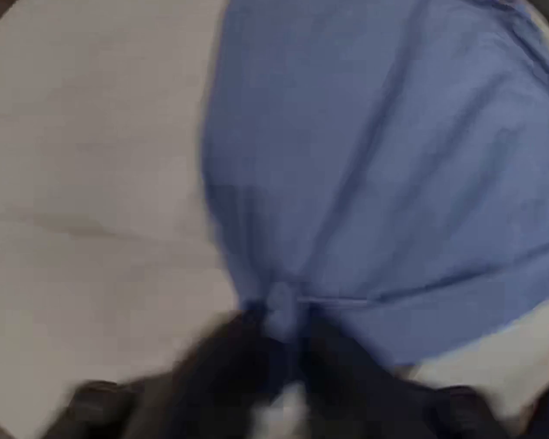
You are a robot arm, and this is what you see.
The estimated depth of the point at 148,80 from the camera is 15.4 centimetres.
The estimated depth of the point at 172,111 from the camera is 15.0 centimetres.
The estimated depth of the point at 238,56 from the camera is 14.8 centimetres.
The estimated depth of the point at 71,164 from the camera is 14.0 centimetres.
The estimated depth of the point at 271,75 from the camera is 14.8 centimetres.
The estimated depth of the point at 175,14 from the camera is 16.9 centimetres.
